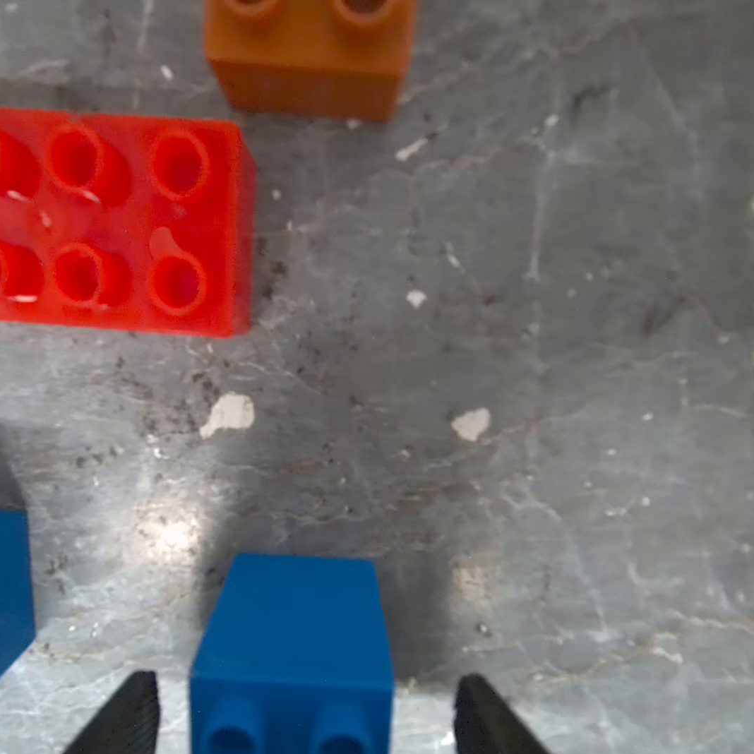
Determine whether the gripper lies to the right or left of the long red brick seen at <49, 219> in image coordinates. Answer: Right.
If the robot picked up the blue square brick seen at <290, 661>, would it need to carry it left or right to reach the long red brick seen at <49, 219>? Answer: Left.
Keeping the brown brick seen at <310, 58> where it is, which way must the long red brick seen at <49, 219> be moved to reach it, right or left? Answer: Right.
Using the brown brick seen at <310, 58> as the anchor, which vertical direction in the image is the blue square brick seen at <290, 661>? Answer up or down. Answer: Down.
